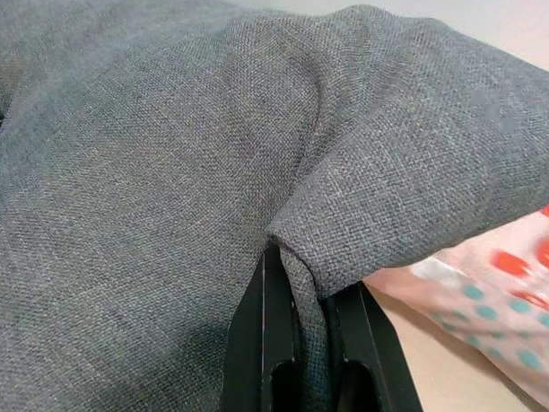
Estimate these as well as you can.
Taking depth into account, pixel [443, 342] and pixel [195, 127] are fifteen inches apart.
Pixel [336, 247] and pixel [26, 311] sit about three inches from each other.
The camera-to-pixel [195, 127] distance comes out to five inches.
